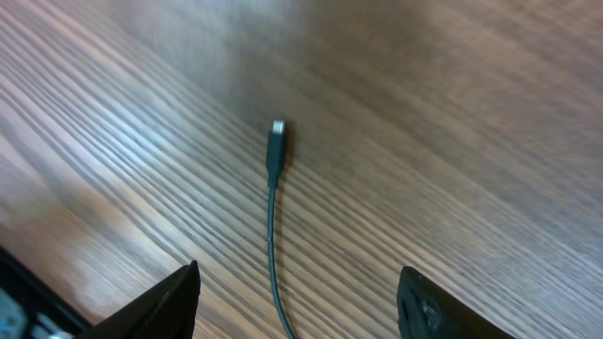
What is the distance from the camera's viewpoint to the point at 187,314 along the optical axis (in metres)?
0.085

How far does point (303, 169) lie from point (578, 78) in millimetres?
142

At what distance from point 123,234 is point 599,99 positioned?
30.0 cm

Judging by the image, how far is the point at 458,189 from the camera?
164 mm

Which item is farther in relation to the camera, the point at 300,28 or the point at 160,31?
the point at 160,31

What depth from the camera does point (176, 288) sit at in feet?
0.253

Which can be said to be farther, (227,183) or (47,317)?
(47,317)

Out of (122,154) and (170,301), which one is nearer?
(170,301)

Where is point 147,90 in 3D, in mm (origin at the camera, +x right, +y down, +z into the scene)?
(-102, -53, 206)

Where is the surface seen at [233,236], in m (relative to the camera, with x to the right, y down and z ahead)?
(-0.044, 0.046, 0.207)

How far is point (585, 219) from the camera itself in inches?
5.93

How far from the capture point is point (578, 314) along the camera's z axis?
0.521ft

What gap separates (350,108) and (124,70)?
0.512 ft

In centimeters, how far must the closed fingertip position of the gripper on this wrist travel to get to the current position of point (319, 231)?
9.5

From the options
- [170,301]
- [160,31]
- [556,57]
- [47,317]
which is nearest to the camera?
[170,301]

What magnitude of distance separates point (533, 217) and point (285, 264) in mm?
142

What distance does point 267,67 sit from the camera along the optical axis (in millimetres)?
181

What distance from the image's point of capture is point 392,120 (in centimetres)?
16.7

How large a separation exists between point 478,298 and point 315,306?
9.6 cm

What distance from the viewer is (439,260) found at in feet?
0.567

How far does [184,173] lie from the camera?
20.9 cm

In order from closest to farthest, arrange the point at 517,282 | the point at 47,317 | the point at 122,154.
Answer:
the point at 517,282
the point at 122,154
the point at 47,317

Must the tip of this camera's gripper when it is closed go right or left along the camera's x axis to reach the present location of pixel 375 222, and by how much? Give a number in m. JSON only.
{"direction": "right", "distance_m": 0.045}

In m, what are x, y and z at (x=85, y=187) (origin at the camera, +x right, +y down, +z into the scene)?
(-0.166, 0.015, 0.235)

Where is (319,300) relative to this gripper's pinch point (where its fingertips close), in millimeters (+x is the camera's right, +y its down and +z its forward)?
(14, 51, 102)

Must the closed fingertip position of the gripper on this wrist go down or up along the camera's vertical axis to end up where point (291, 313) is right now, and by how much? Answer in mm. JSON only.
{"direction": "down", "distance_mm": 62}

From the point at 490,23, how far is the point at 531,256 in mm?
122
